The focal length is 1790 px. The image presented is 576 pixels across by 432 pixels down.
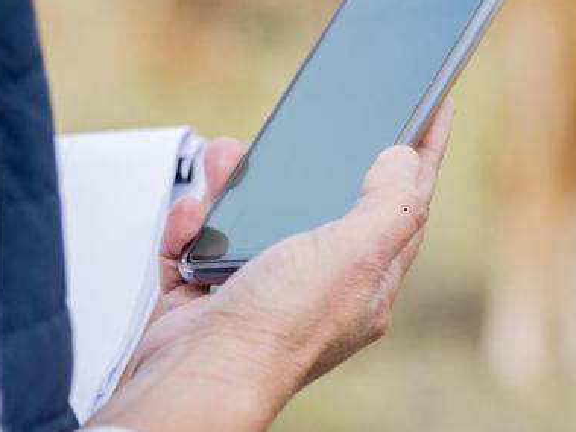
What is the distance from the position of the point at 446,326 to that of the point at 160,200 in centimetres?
413

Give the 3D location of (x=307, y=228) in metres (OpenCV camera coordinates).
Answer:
(0.01, 0.01, 1.02)

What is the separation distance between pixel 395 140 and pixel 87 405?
24 cm

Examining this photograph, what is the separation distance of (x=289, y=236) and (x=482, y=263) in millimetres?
4990

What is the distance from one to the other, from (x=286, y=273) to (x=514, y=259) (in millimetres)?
4036

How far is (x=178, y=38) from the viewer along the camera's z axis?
980 centimetres

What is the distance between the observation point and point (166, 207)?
3.59 feet

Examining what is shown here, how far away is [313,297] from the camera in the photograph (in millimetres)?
932

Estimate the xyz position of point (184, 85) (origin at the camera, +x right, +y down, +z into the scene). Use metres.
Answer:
(-0.51, -0.65, 8.92)

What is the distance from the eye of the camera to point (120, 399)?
897mm

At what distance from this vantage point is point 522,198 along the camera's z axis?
4.98 meters

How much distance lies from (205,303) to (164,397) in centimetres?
10

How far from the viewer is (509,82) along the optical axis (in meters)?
5.10

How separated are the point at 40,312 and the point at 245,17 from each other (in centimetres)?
1094

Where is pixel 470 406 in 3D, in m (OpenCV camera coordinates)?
(0.46, 0.48, 4.45)

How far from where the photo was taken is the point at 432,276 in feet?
18.8

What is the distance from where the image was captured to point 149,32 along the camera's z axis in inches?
391

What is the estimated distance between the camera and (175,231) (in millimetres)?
1169
